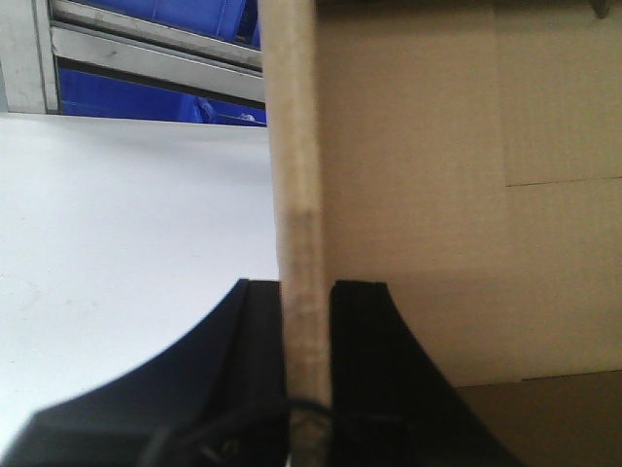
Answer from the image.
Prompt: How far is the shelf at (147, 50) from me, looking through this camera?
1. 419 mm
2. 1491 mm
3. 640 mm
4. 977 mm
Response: 3

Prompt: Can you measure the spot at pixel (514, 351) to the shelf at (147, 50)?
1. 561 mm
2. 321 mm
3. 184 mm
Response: 1

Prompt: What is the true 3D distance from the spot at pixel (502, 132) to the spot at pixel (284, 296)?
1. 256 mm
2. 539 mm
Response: 1

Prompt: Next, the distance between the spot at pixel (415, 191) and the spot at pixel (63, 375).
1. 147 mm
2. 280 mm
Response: 2

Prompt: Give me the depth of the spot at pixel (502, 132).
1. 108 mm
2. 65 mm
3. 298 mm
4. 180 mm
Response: 3

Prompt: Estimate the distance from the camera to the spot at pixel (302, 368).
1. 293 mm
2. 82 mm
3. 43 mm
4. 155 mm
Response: 2

